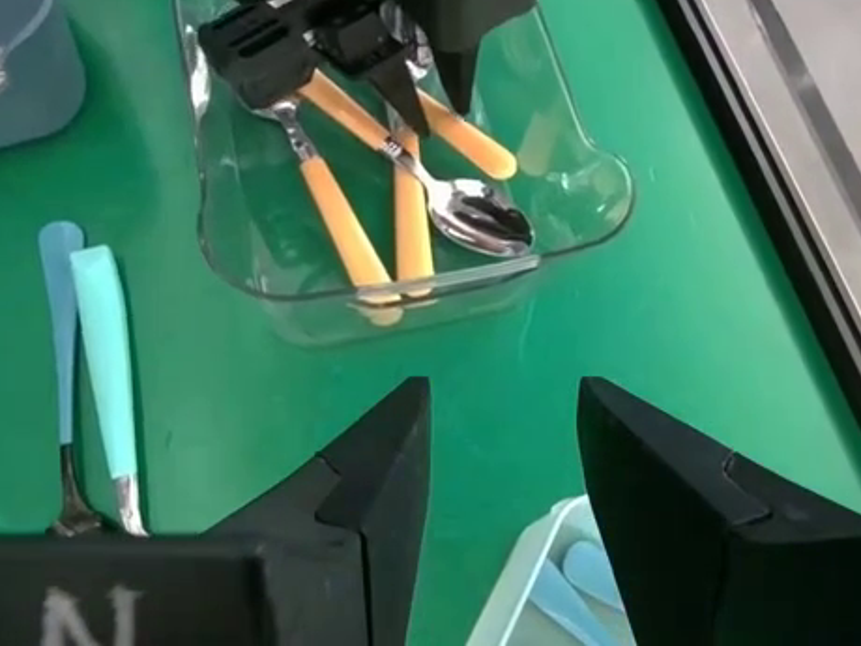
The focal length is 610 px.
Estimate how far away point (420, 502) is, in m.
0.09
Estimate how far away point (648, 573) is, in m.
0.08
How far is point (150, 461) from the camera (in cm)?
27.6
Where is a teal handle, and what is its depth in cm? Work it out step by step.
Location: (96, 272)
Edges: (92, 247), (127, 475)
Apparent span = sqrt((127 - 92)^2 + (475 - 247)^2) = 231 px
True span: about 10.8 cm
Depth = focal length * true span / apparent span = 610 * 10.8 / 231 = 28.5 cm
